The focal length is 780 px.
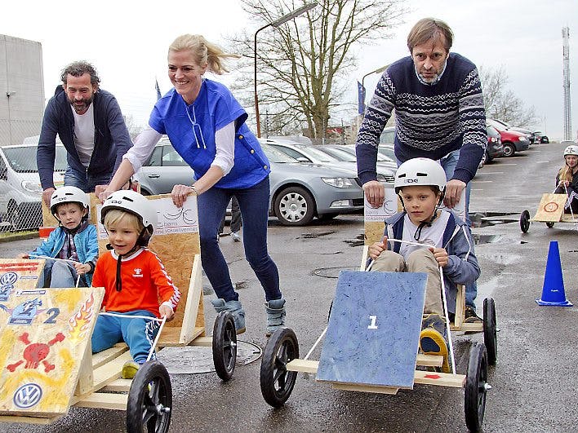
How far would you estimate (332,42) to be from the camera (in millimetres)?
42267

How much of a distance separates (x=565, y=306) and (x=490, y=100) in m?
65.7

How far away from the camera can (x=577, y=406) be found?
4.13 metres

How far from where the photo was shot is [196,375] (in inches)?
191

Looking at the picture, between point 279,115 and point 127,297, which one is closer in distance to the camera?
point 127,297

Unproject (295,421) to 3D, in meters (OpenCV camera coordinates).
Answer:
(0.04, 1.05, 3.98)

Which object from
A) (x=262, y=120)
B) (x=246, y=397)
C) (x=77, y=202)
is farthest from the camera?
(x=262, y=120)

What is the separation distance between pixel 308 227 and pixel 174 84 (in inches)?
371

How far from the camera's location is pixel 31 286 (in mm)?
5180

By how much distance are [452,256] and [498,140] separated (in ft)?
99.3

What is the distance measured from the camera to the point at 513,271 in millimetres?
8609

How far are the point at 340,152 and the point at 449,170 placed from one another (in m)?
15.2

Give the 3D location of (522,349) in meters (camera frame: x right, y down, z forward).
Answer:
(1.56, 0.89, 5.27)

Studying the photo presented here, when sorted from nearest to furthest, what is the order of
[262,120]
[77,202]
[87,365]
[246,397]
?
[87,365] < [246,397] < [77,202] < [262,120]

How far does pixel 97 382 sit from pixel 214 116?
1994 mm

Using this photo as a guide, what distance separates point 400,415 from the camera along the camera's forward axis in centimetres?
405

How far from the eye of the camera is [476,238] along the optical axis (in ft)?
39.1

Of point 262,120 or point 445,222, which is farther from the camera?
point 262,120

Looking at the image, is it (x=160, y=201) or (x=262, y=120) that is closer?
(x=160, y=201)

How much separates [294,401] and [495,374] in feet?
4.19

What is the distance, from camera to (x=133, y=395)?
3419 mm

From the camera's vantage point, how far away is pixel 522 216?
12626 millimetres

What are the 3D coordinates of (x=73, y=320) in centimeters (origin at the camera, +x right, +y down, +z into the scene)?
(-106, 51, 379)
